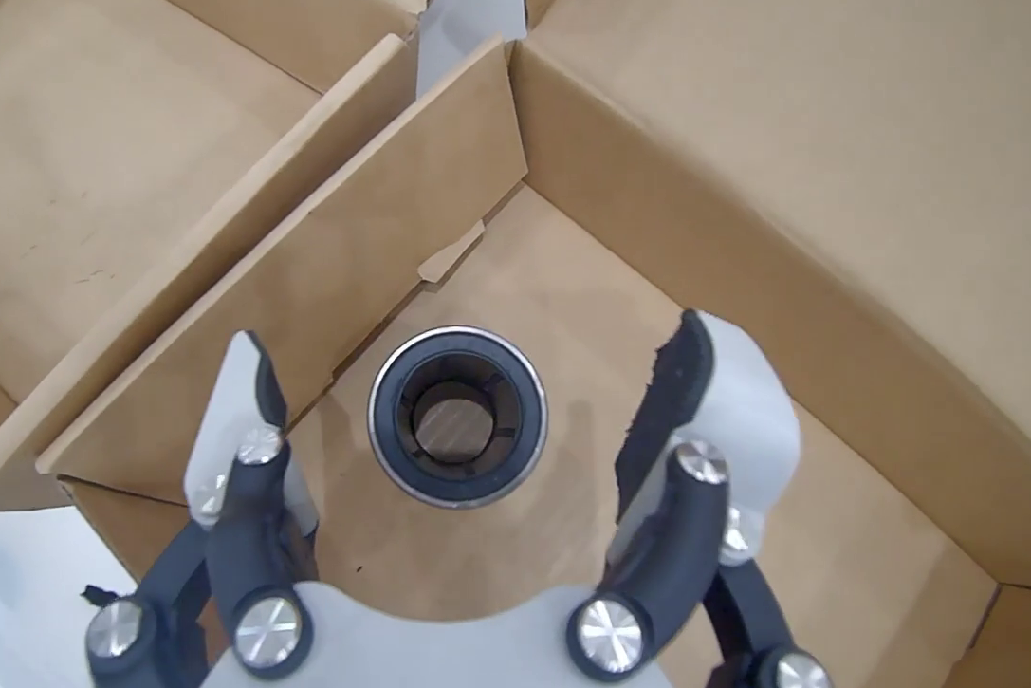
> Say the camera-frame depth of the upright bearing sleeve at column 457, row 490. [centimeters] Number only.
11.9
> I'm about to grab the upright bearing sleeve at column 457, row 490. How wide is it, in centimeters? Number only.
5.0
